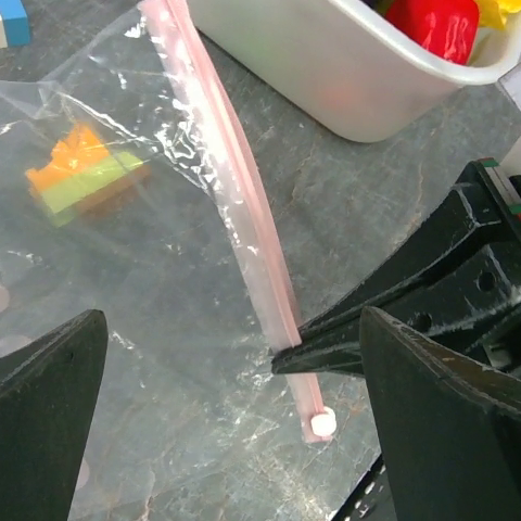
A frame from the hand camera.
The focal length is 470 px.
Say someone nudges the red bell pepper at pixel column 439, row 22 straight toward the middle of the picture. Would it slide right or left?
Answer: Left.
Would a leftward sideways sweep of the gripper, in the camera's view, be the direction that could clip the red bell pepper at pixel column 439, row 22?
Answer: No.
